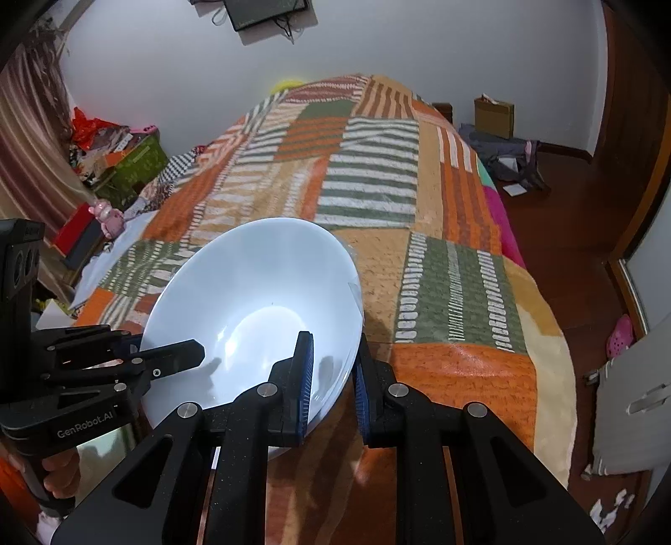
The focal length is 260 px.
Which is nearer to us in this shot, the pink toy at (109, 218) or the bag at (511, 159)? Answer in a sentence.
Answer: Looking at the pink toy at (109, 218) and the bag at (511, 159), the camera sits closer to the pink toy.
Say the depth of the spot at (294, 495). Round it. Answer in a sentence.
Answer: The picture puts the spot at (294, 495) at a depth of 11 centimeters.
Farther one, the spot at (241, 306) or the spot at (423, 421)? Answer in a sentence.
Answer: Of the spot at (241, 306) and the spot at (423, 421), the more distant from the viewpoint is the spot at (241, 306).
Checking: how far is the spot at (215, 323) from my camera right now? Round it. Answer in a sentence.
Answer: From the lens, the spot at (215, 323) is about 18 centimeters away.
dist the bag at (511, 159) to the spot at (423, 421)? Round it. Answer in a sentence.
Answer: The spot at (423, 421) lies at a distance from the bag at (511, 159) of about 140 centimeters.
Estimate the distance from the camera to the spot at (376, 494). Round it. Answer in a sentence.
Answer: The estimated depth of the spot at (376, 494) from the camera is 10 centimeters.
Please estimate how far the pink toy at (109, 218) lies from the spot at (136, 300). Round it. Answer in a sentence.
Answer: Taking depth into account, the pink toy at (109, 218) and the spot at (136, 300) are 90 centimeters apart.
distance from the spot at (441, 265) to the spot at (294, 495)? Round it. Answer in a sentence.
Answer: A string stretched from the spot at (441, 265) to the spot at (294, 495) would measure 21 centimeters.
